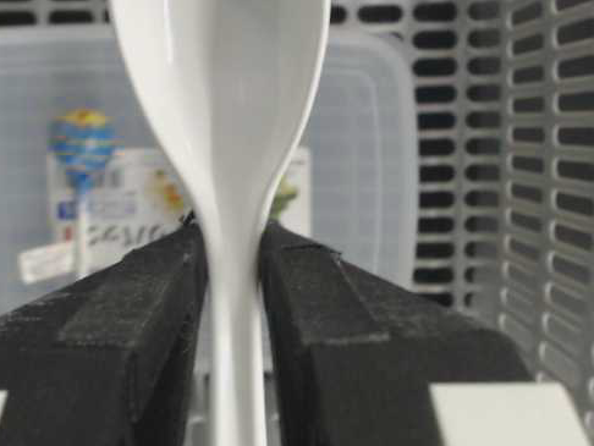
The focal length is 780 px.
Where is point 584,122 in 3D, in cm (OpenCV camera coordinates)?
(13.0, -4.5, 35.9)

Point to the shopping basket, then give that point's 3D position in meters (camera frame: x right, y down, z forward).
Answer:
(567,104), at (0.130, -0.057, 0.380)

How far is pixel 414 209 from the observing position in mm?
364

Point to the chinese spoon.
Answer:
(218, 69)

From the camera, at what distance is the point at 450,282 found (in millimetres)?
459

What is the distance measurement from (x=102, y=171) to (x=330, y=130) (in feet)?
0.341

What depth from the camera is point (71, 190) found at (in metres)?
0.345

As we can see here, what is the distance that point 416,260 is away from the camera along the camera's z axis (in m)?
0.456

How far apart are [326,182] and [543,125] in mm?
117

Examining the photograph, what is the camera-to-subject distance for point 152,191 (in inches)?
13.77

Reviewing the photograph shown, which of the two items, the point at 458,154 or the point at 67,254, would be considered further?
the point at 458,154

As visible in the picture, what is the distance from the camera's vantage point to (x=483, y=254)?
45.6 cm

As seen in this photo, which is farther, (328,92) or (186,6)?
(328,92)

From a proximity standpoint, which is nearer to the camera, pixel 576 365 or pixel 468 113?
pixel 576 365

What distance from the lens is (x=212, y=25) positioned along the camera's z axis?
0.172 meters

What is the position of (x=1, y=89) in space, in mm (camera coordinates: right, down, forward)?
(-131, -59, 336)

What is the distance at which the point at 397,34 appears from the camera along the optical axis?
43.5 centimetres

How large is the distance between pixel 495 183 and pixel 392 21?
0.351 ft

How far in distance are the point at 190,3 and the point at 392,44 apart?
0.196 m
